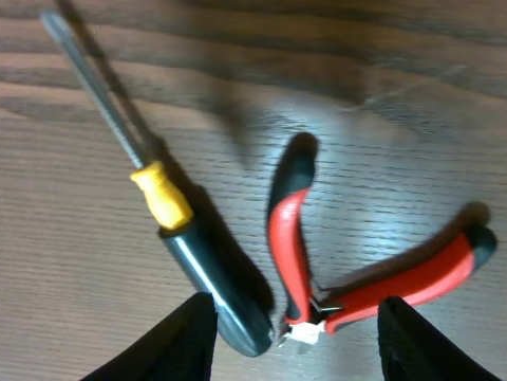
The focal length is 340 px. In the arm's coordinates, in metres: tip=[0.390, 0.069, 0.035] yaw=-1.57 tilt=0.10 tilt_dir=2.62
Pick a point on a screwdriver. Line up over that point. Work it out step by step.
Screwdriver: pixel (244, 323)
Going straight down, the gripper lands at: (302, 227)
Gap right in the image ≈ -0.023 m
Gap up in the image ≈ -0.043 m
Image right, in the arm's axes = (cos(yaw), sin(yaw)) = (cos(-1.57), sin(-1.57)) = (0.001, -1.000)
Image up, in the arm's axes = (-sin(yaw), cos(yaw)) = (1.000, 0.001)
Move = gap right × image right + gap up × image up = -0.023 × (0.001, -1.000) + (-0.043) × (1.000, 0.001) = (-0.043, 0.023) m
Target = tip + move = (0.390, 0.069) + (-0.043, 0.023) = (0.347, 0.092) m
Distance to move = √((-0.043)² + 0.023²) = 0.049 m
Lined up to begin with (within 0.02 m)? 0.049 ≥ 0.02, so no
